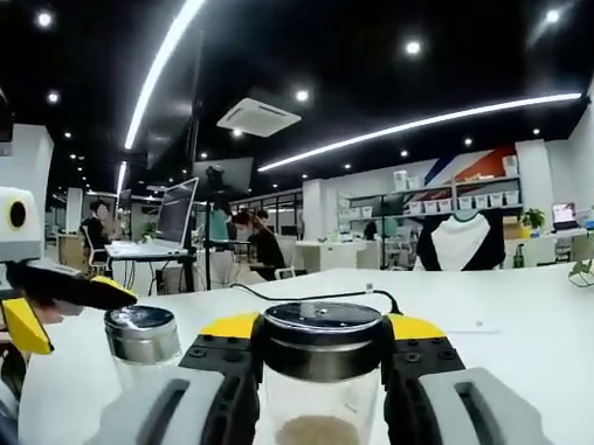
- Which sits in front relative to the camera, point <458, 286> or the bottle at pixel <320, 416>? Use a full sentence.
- Comparing point <458, 286> and the bottle at pixel <320, 416>, the smaller distance from the camera belongs to the bottle at pixel <320, 416>.
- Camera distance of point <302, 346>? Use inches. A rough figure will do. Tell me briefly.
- The z-distance from the camera to point <302, 346> is 3 in.
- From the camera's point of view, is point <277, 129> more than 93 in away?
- Yes
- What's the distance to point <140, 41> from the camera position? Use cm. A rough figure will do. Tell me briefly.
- The distance between the lens and point <140, 41> is 167 cm.
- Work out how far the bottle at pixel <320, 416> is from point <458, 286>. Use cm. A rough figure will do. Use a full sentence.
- The bottle at pixel <320, 416> and point <458, 286> sit about 71 cm from each other.
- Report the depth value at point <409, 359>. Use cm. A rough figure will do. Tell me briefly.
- Point <409, 359> lies at roughly 6 cm from the camera.
